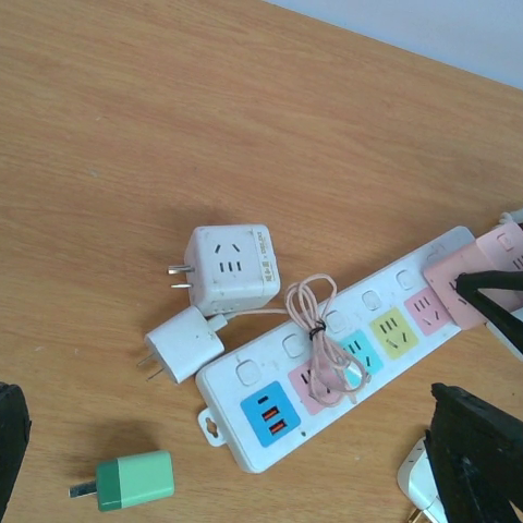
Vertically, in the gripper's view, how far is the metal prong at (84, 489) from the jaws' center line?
down 0.163 m

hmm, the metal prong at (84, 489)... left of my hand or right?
left

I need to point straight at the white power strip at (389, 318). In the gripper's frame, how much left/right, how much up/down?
right 0.133 m, down 0.124 m

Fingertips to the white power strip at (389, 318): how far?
0.287 m

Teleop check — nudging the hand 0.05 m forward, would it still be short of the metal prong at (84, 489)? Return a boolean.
true

